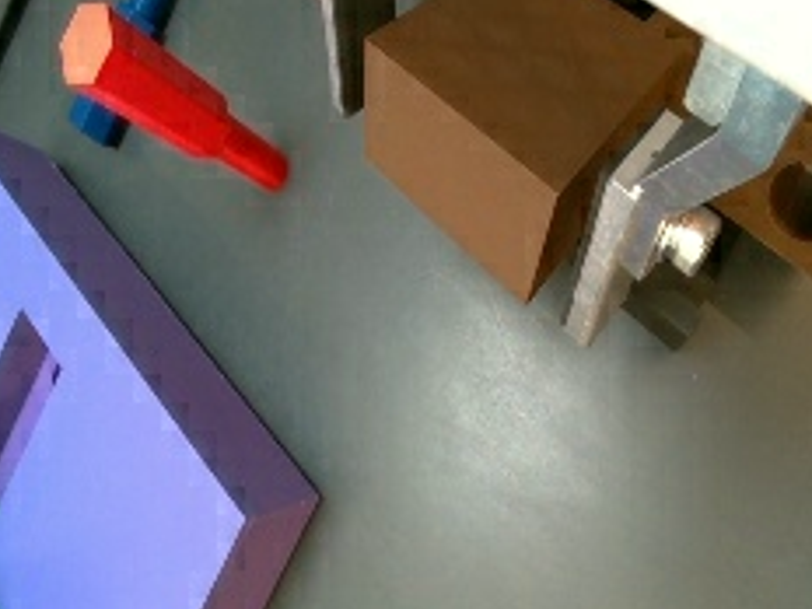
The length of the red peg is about 3.8 inches.
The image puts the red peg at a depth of 6.5 inches.
